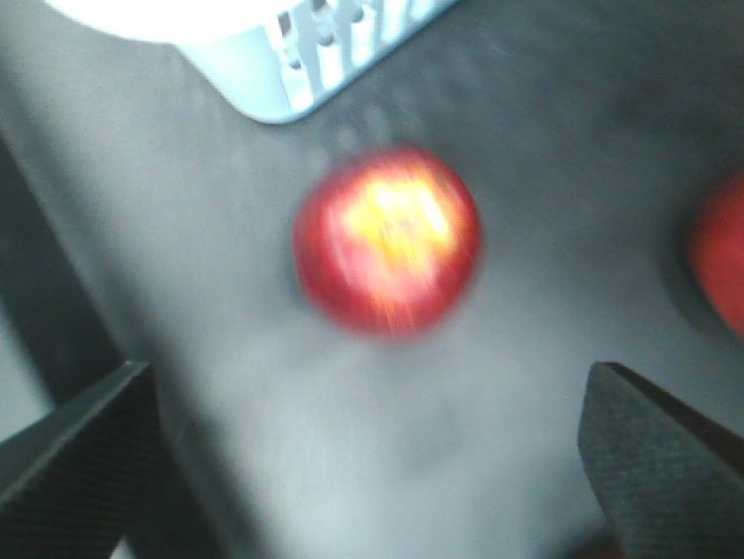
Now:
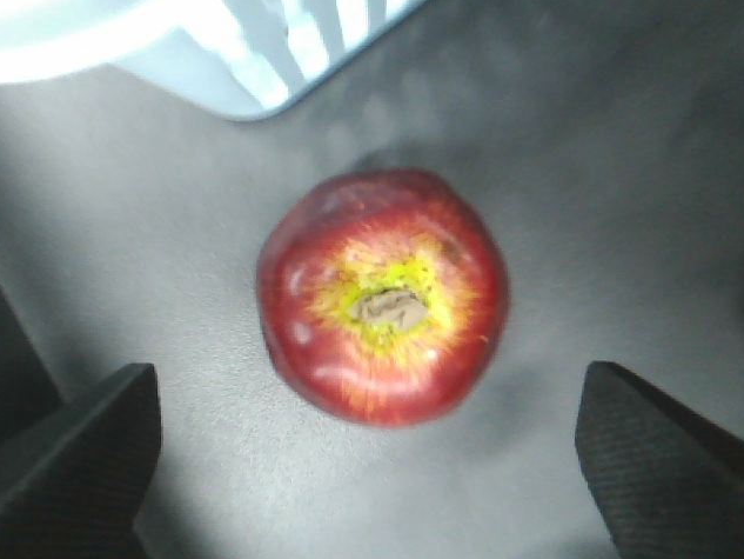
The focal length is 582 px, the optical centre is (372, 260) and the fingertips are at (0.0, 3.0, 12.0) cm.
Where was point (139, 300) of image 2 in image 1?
[190, 270]
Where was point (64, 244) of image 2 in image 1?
[125, 223]
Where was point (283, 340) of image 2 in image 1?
[325, 260]
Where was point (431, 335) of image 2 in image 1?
[434, 249]
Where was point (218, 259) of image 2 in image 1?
[254, 236]
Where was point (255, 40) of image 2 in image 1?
[300, 47]
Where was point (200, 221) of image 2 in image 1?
[238, 206]
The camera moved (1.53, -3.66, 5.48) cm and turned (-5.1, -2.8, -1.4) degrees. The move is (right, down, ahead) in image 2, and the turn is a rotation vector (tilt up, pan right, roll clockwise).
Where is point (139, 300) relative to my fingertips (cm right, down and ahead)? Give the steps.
Match in image 1: (190, 270)
Lens distortion: small
With the camera's turn undone = (190, 270) rotated by (5.1, 2.8, 1.4) degrees = (221, 214)
Disparity in y = 214 - 300 = -86 px
Pixels from centre = 214 - 260 = -46 px
Depth = (focal length × move down - pixels from centre × move ahead) / disparity = (582 × (-3.66) - (-46) × 5.48) / (-86) = (-2130.12 - (-252.08)) / (-86) = -1878.04 / (-86) = 21.8 cm
Right of the camera = (x - centre x) × depth / focal length = (139 - 372) × 21.8 / 582 = -8.7 cm
Down from the camera = (y - centre y) × depth / focal length = (300 - 260) × 21.8 / 582 = 1.5 cm
From the fingertips = (right, down, depth) - fingertips = (-8.7, 1.5, 21.8) - (0.0, 3.0, 12.0) = (-8.7, -1.5, 9.8) cm
Between the fingers? no
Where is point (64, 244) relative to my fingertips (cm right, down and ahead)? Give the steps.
Match in image 1: (125, 223)
Lens distortion: small
With the camera's turn undone = (125, 223) rotated by (5.1, 2.8, 1.4) degrees = (157, 166)
Disparity in x = 157 - 64 = 93 px
Pixels from centre = 157 - 372 = -215 px
Depth = (focal length × move right - pixels from centre × move ahead) / disparity = (582 × 1.53 - (-215) × 5.48) / 93 = (890.46 - (-1178.2)) / 93 = 2068.66 / 93 = 22.2 cm
Right of the camera = (x - centre x) × depth / focal length = (64 - 372) × 22.2 / 582 = -11.7 cm
Down from the camera = (y - centre y) × depth / focal length = (244 - 260) × 22.2 / 582 = -0.6 cm
From the fingertips = (right, down, depth) - fingertips = (-11.7, -0.6, 22.2) - (0.0, 3.0, 12.0) = (-11.7, -3.6, 10.2) cm
Between the fingers? no
